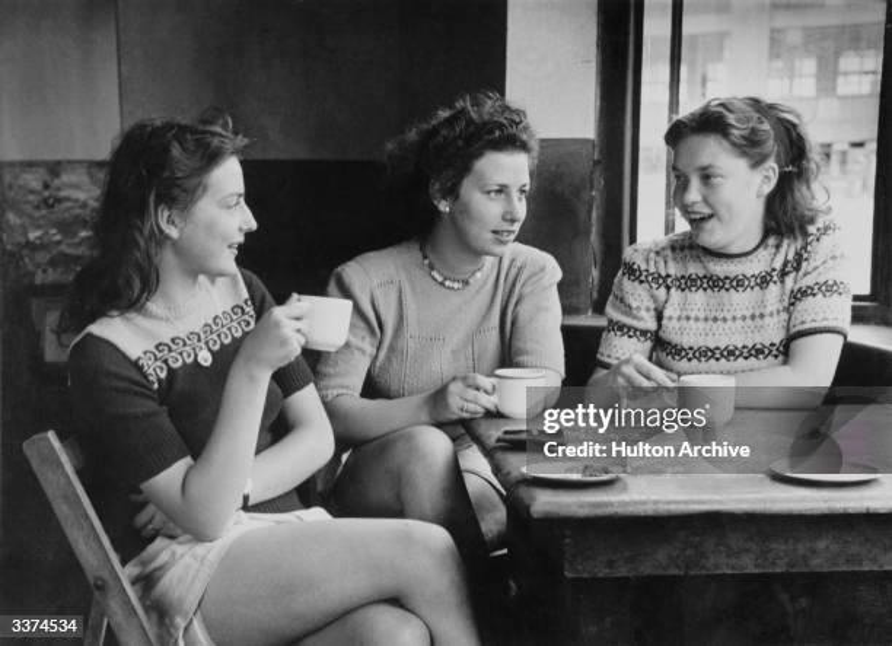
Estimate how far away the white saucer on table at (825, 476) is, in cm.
112.6
